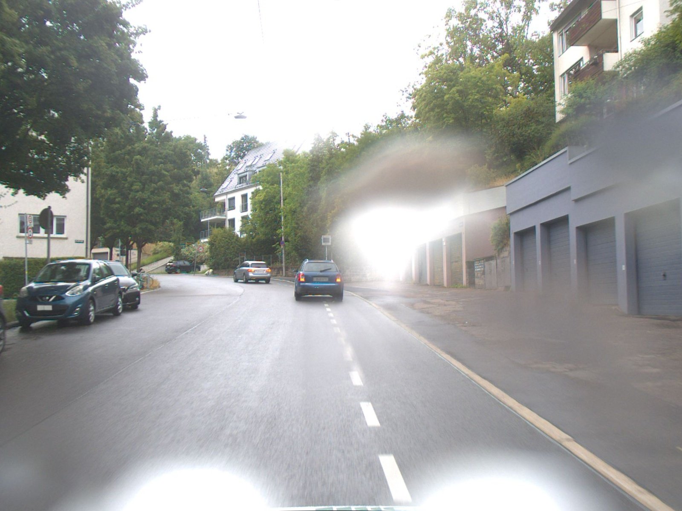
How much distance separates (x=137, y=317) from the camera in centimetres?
1764

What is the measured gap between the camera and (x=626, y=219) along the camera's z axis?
16.4m

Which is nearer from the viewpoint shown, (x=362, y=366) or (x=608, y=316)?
(x=362, y=366)

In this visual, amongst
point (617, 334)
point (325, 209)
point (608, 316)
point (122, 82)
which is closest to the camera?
point (617, 334)

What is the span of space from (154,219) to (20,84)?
2927 centimetres

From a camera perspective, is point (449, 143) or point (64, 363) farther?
point (449, 143)

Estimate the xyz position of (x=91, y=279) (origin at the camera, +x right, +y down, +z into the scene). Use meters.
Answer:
(-6.12, 0.57, 16.80)

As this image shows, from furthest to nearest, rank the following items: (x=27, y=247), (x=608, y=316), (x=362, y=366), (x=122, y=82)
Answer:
(x=27, y=247) → (x=122, y=82) → (x=608, y=316) → (x=362, y=366)

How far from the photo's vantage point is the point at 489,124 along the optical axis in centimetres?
3891

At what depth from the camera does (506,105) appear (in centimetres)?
4185

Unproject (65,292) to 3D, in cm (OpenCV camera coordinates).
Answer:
(-643, 83, 1597)

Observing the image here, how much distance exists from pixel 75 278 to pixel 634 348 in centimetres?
1402

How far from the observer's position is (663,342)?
1078 centimetres

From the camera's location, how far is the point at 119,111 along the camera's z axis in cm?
1800

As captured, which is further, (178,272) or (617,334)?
(178,272)

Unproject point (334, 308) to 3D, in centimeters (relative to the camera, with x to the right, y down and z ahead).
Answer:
(-20, 150, 2054)

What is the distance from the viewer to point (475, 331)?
13.8m

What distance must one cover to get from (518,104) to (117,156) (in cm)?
2563

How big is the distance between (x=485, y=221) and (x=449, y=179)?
15.8 meters

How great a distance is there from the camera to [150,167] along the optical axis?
44.7 m

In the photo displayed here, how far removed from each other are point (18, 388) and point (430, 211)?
30773 mm

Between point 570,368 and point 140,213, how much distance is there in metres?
37.6

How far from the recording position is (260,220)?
67808 millimetres
